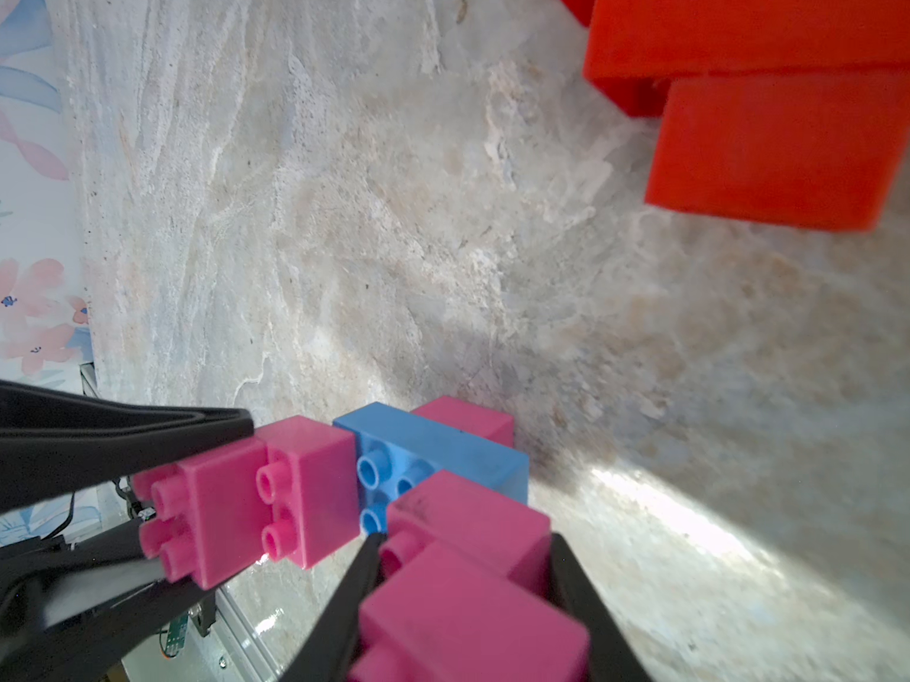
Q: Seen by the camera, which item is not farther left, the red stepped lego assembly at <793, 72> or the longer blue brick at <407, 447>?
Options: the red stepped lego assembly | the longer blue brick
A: the red stepped lego assembly
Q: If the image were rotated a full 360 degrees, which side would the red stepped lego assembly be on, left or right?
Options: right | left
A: right
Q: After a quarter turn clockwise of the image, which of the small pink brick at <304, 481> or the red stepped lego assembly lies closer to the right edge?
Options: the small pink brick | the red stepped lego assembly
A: the red stepped lego assembly
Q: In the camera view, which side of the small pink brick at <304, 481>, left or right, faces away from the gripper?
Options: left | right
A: left
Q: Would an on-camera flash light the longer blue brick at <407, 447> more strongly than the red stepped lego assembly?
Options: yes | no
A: no
